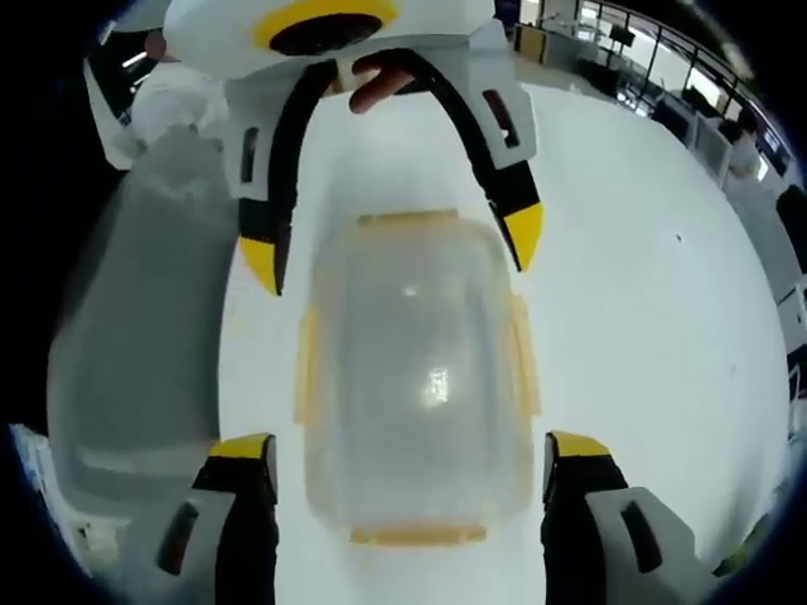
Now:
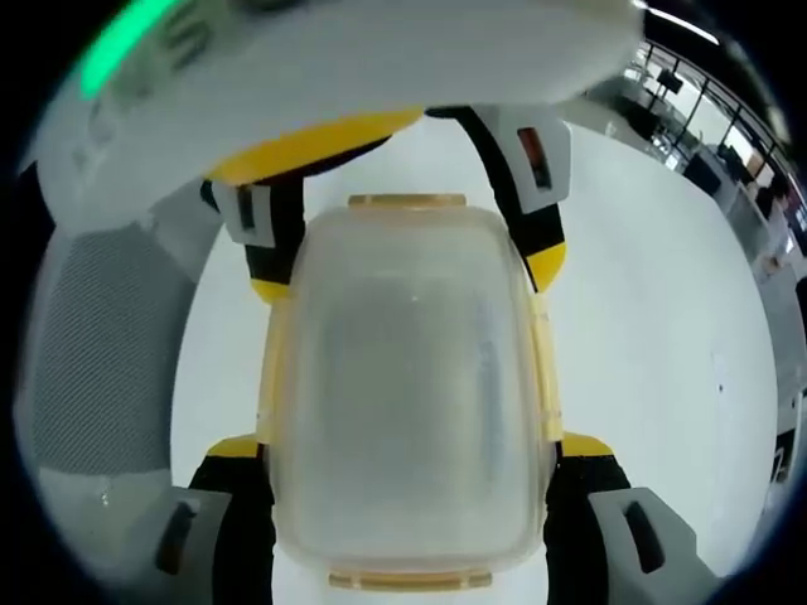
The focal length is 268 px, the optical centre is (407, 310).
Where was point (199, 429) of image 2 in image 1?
[254, 293]
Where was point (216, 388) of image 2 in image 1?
hidden
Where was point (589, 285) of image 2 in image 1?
hidden
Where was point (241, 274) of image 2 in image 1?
hidden
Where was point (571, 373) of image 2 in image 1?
hidden
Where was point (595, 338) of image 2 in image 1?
hidden
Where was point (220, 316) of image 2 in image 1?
hidden
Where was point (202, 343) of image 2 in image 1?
hidden
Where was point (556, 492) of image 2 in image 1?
on the gripper
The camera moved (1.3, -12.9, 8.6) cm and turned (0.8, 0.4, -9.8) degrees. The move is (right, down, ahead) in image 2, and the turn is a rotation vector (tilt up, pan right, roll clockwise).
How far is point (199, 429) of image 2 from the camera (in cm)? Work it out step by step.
Match in image 1: (254, 293)
Lens distortion: too large to triangulate
Depth by eye ≈ 14.3 cm
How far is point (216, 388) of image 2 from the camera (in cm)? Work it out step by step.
Match in image 1: hidden, so can't triangulate
Depth by eye ≈ 15.7 cm
